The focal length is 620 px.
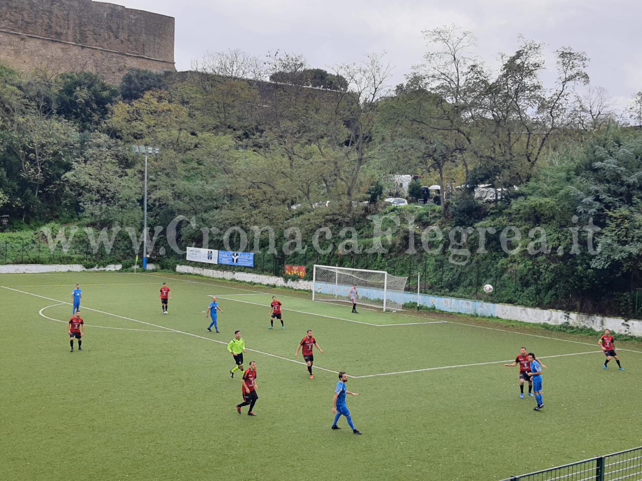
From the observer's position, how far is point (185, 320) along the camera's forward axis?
3153 cm

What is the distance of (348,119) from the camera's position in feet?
218

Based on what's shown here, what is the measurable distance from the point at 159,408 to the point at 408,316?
72.3 feet

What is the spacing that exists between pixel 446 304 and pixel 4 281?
3388cm

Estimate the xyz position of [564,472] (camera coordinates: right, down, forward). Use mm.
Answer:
(4543, 4334, 11617)

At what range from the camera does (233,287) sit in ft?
166

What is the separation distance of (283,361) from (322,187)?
34425mm

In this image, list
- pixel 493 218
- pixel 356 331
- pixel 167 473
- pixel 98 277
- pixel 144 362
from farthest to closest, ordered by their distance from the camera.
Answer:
pixel 98 277 > pixel 493 218 > pixel 356 331 > pixel 144 362 > pixel 167 473

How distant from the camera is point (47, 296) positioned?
132 ft

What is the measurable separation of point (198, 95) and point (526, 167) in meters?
49.0

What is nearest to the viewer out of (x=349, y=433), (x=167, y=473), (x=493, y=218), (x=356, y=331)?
(x=167, y=473)

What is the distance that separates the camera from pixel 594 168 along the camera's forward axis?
32.8 meters

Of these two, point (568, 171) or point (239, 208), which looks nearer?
point (568, 171)

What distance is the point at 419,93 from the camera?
148ft

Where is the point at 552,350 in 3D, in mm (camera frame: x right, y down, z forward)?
(9702, 4619, 26141)

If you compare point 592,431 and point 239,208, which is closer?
point 592,431

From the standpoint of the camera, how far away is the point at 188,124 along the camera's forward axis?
217 ft

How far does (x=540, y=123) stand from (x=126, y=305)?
2977cm

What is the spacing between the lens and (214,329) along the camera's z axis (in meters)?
28.6

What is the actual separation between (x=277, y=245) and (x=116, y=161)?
26184mm

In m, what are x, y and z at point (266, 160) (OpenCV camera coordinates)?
(-4.93, -7.17, 56.09)

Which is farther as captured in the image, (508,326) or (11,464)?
(508,326)

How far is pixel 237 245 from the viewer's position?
193ft
